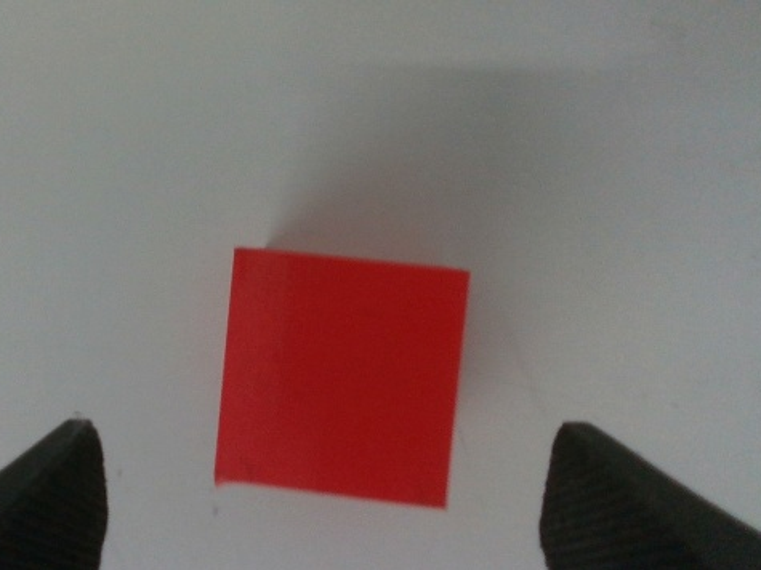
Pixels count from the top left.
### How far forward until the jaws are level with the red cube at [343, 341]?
Close to 0.04 meters.

